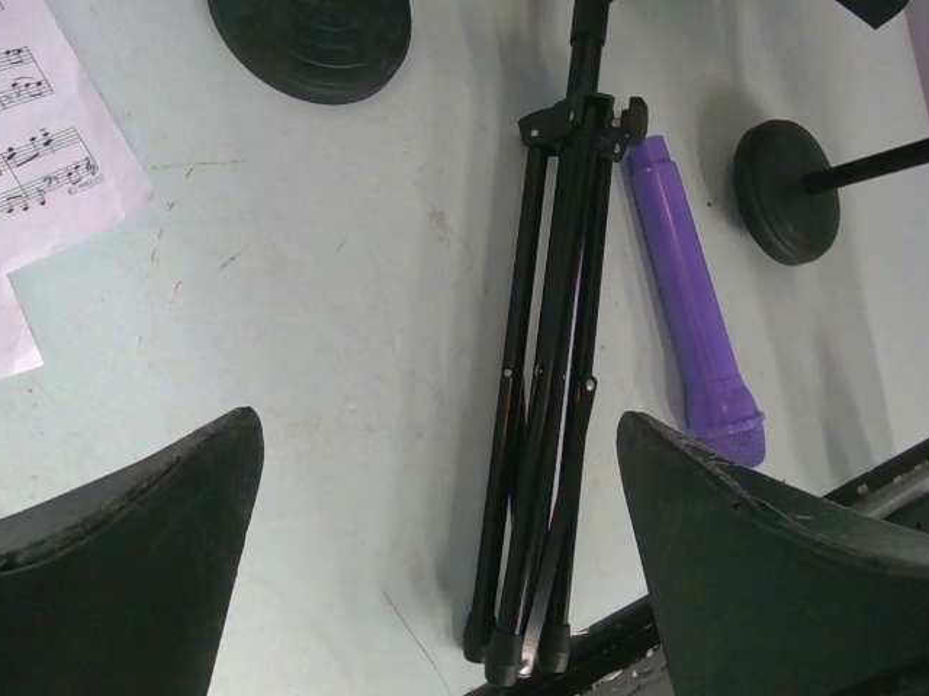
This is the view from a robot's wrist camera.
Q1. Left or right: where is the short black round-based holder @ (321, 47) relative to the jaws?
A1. My answer: left.

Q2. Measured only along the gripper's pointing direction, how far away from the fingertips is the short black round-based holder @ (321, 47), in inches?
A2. Close to 9.9in.

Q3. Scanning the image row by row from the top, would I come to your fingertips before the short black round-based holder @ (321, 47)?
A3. No.

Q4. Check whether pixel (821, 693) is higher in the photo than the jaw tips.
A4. No.

